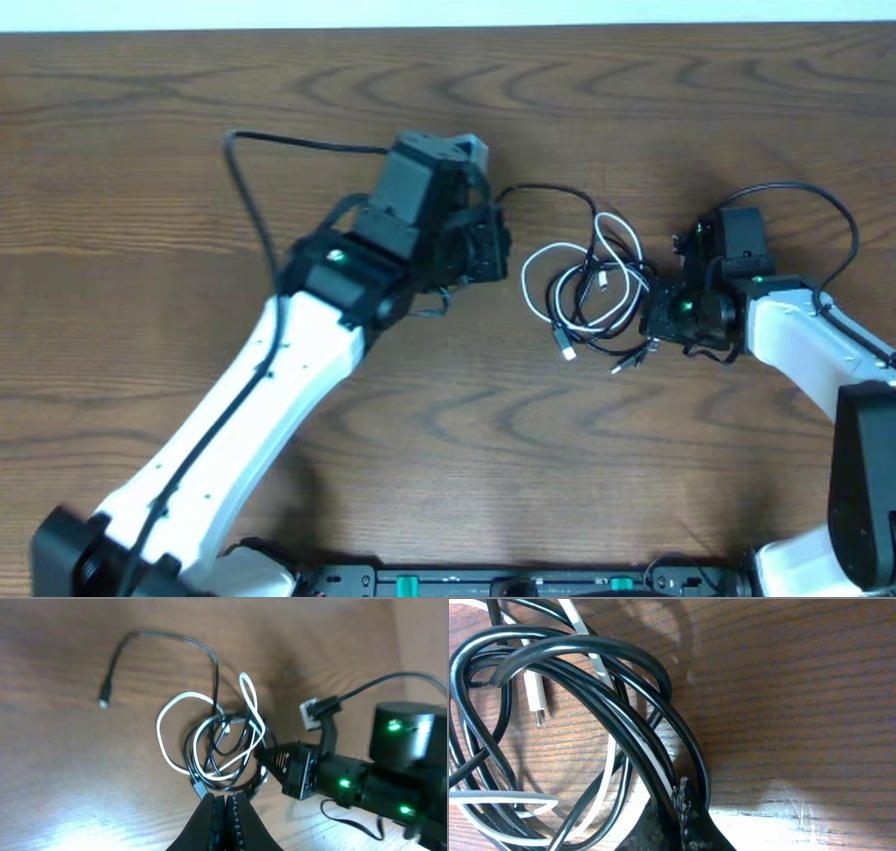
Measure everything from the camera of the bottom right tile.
From where the picture was taken, point (649, 639) is about 0.086 metres away.
From point (649, 639) to point (752, 832) it is 0.087 metres.
In this image, the depth of point (887, 780) is roughly 0.073 metres.
The direct distance between point (649, 705) and point (508, 832) works out to 0.105 metres.
